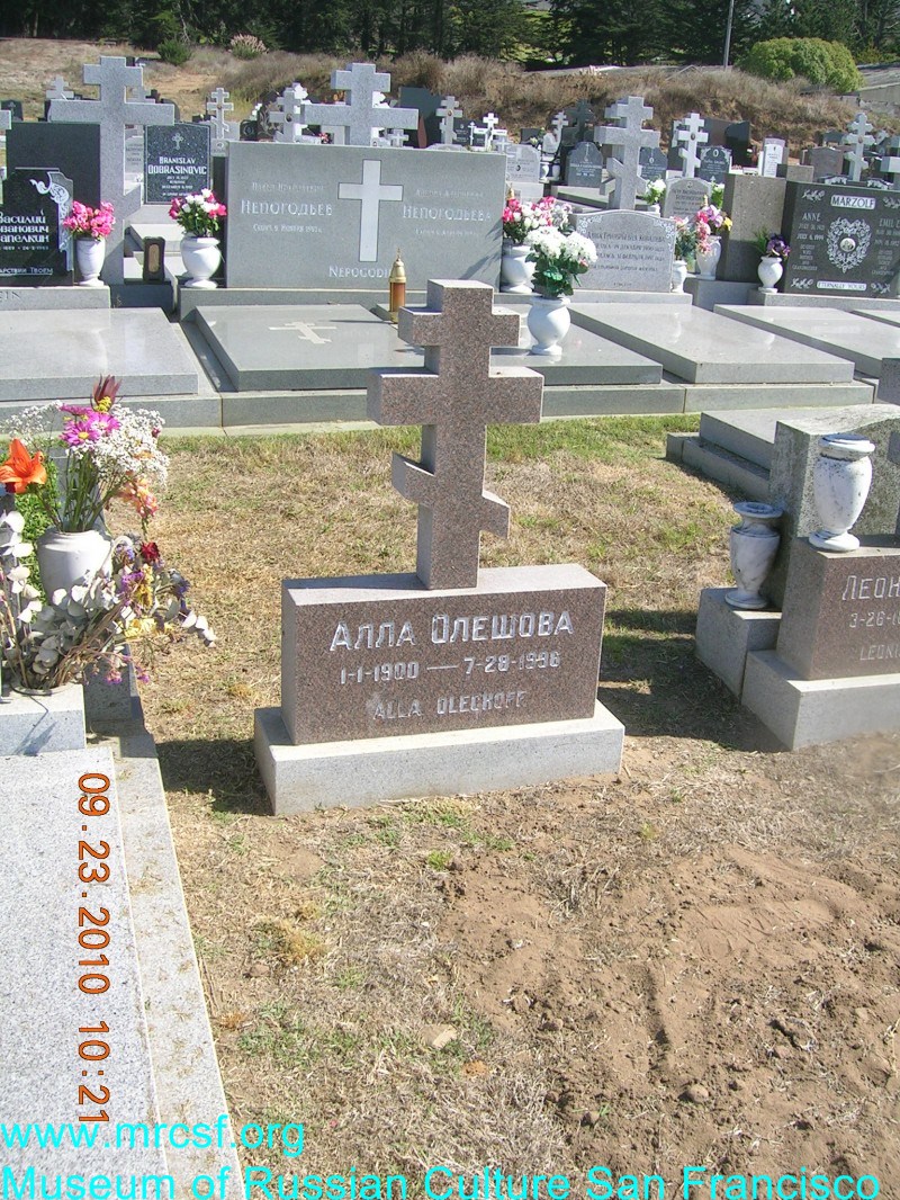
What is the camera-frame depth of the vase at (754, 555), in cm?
344.2
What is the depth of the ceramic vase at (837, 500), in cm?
307.2
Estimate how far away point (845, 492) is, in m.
3.00
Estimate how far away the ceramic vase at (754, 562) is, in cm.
344.2
